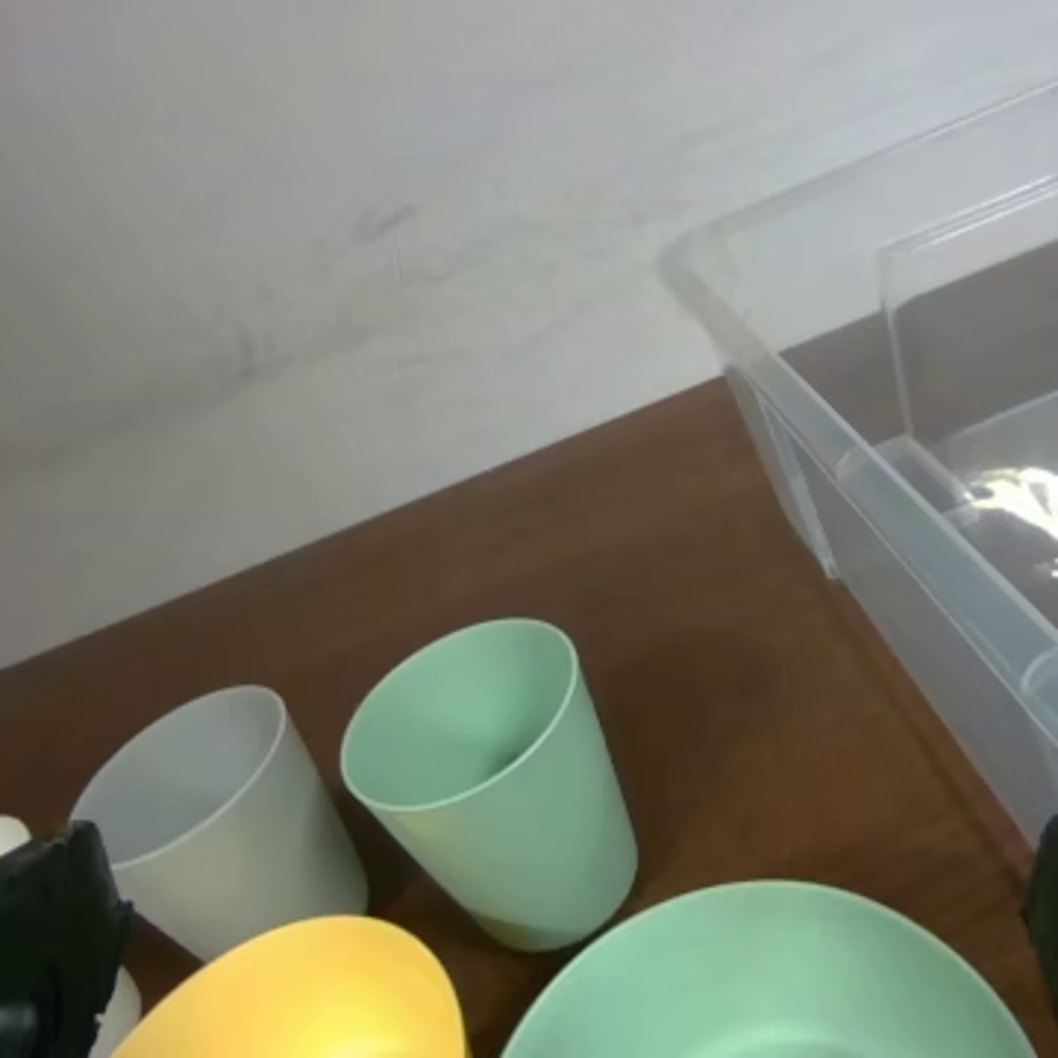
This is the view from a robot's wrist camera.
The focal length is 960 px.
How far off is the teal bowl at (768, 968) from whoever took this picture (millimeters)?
Depth: 242 millimeters.

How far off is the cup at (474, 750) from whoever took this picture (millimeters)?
Depth: 328 millimeters.

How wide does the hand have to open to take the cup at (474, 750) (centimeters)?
Something like 6.5 centimeters.

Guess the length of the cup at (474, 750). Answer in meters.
Roughly 0.099 meters.

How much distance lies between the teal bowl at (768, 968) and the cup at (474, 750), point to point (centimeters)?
Straight line: 12.6 centimeters.

